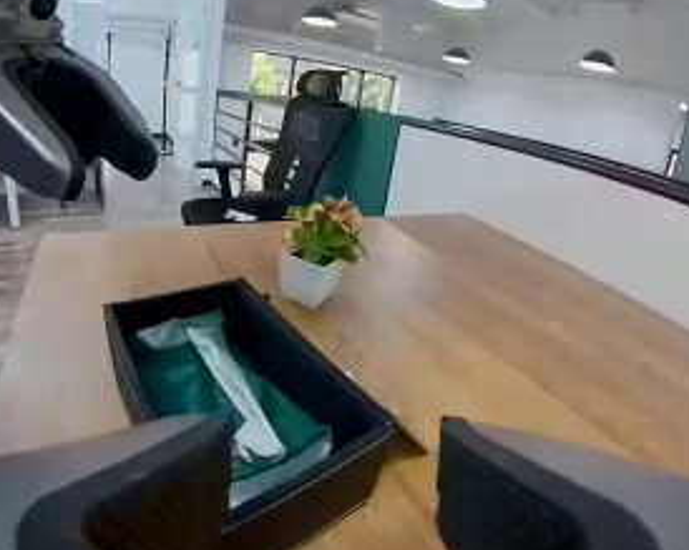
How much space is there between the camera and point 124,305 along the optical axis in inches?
11.20

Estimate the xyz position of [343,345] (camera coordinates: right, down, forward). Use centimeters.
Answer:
(-0.1, 8.4, 45.1)

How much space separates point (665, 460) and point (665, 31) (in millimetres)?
6171

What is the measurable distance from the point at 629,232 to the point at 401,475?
0.734 m

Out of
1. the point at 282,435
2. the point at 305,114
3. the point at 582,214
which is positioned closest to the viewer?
the point at 282,435

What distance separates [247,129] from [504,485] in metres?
3.428

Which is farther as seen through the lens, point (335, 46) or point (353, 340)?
point (335, 46)

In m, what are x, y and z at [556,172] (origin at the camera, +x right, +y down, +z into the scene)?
(0.520, -0.243, 0.833)

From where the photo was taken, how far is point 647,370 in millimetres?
473

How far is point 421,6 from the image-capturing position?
491.3cm

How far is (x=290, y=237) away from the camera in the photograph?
466 millimetres

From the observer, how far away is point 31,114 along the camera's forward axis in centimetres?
13.8

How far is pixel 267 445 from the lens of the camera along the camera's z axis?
20.3 cm

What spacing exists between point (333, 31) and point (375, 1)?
79.2 centimetres

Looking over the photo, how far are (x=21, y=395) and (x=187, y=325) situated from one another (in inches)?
7.40

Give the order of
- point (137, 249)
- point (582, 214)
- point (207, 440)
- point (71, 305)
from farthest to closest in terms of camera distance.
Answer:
point (582, 214) > point (137, 249) > point (71, 305) > point (207, 440)

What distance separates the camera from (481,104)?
5973 mm

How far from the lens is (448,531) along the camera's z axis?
0.319 ft

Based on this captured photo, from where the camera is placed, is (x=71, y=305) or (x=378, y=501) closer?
(x=378, y=501)

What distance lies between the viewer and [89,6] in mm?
2478

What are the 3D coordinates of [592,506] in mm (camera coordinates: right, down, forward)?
(44, 43, 57)

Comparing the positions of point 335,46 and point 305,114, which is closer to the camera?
point 305,114

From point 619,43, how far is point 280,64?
16.268 feet
